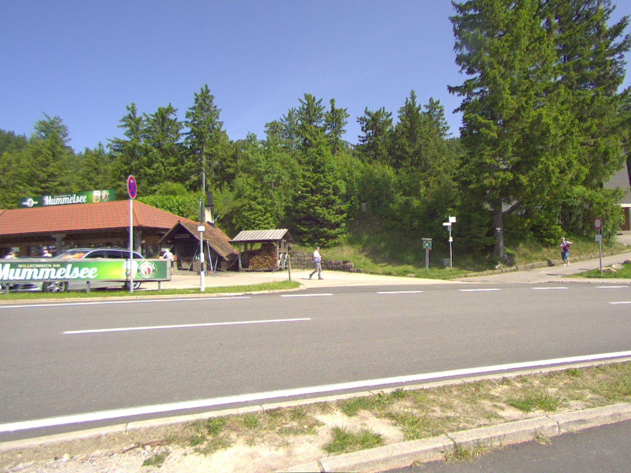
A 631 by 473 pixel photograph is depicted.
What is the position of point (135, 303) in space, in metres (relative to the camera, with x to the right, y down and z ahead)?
(-4.09, 1.46, 8.91)

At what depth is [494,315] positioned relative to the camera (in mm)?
7491

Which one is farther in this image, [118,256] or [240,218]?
[240,218]

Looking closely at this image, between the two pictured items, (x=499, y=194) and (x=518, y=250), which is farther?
(x=518, y=250)

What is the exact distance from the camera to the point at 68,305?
8.48 metres

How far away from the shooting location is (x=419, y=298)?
990cm

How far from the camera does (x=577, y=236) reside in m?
27.1

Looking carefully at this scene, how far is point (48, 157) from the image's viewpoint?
5860 centimetres

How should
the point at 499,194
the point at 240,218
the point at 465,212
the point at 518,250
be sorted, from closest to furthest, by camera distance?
the point at 499,194
the point at 518,250
the point at 465,212
the point at 240,218

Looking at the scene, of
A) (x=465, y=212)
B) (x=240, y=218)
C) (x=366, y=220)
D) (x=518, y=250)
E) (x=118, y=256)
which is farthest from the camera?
(x=240, y=218)

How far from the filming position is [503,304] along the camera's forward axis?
893 centimetres

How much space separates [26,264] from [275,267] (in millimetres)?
17726

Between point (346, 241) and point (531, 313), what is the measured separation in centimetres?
2169

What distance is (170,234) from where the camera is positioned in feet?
96.7

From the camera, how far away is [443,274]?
21.6 meters

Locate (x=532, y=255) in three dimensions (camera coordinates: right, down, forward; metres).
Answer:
(13.69, 1.16, 24.19)

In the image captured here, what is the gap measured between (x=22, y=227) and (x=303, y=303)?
30.8m

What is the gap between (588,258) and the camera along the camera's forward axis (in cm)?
2431

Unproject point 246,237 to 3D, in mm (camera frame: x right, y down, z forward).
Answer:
(-4814, 34, 27215)

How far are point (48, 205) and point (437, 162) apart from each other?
57.3m

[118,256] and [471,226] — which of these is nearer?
[118,256]

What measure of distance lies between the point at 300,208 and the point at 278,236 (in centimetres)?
376

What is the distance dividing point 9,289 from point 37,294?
59.8 inches
